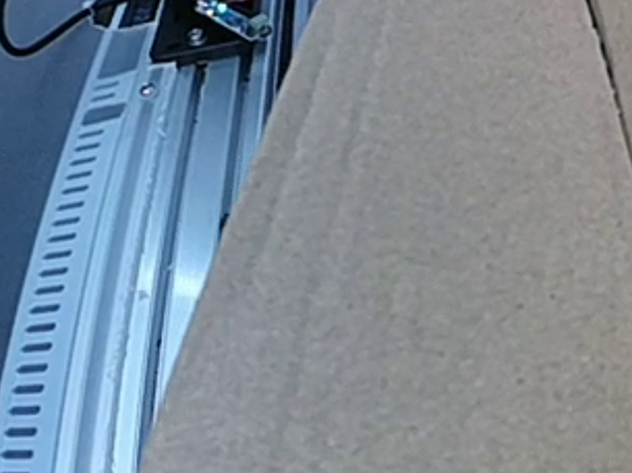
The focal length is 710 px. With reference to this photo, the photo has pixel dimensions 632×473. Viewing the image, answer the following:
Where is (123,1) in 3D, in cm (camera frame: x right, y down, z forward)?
(-15.1, -17.5, 50.7)

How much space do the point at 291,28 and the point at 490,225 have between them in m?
0.391

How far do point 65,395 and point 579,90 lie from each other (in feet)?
0.926

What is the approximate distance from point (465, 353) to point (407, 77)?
0.160 feet

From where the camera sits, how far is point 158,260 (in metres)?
0.346

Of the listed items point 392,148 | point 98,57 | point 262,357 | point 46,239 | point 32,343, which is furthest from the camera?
point 98,57

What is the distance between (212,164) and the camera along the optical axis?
378 millimetres

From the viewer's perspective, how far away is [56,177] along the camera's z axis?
15.73 inches

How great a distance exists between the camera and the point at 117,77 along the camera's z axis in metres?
0.443

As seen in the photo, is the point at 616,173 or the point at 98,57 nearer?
the point at 616,173

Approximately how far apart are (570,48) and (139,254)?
0.283 metres

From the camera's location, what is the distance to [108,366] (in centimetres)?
31.3

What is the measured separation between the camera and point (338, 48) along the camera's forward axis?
0.354 feet

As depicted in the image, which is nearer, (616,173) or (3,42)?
(616,173)

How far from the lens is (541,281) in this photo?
69mm

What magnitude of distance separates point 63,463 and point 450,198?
0.872 feet

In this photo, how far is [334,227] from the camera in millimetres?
79

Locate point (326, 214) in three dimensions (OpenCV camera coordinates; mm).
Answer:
(1, -2, 81)

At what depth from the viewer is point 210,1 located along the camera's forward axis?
0.439 metres

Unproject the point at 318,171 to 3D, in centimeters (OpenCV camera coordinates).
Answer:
(0.0, -0.8, 8.7)

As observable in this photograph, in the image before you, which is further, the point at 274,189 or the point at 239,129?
the point at 239,129

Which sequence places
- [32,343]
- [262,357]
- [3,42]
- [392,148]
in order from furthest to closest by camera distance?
1. [3,42]
2. [32,343]
3. [392,148]
4. [262,357]

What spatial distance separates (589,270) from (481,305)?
0.040ft
